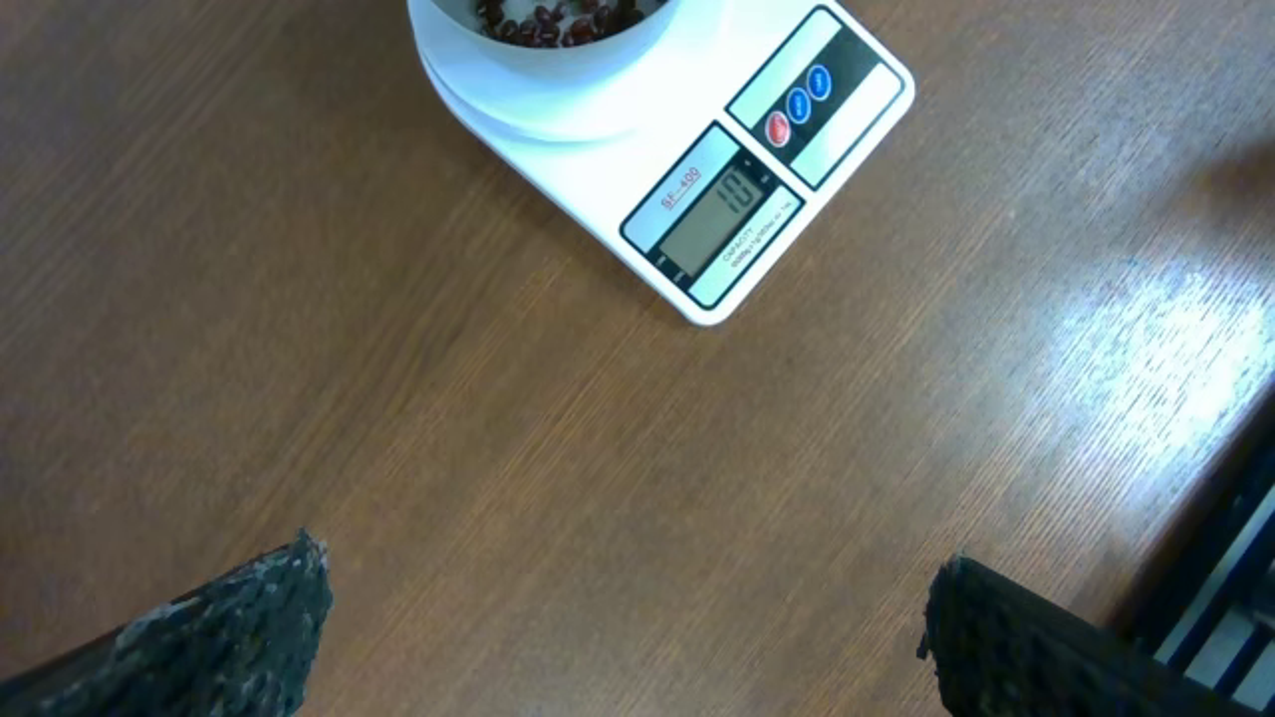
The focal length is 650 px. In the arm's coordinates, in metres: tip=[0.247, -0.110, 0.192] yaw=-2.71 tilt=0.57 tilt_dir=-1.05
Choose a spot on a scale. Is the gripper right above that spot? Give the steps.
Scale: at (692, 146)
Where the gripper would land: (660, 481)
Error right in the image ~ 0.014 m
Error up in the image ~ 0.149 m
Image right, in the arm's axes = (cos(yaw), sin(yaw)) = (cos(-2.71), sin(-2.71)) = (-0.908, -0.418)
Image up, in the arm's axes = (-sin(yaw), cos(yaw)) = (0.418, -0.908)
Move = error right * image right + error up * image up = 0.014 * (-0.908, -0.418) + 0.149 * (0.418, -0.908) = (0.050, -0.141) m
Goal = tip + move = (0.247, -0.110) + (0.050, -0.141) = (0.297, -0.251) m
Distance to move = sqrt(0.050**2 + (-0.141)**2) = 0.150 m
Lined up (within 0.02 m)? 0.150 >= 0.02, so no
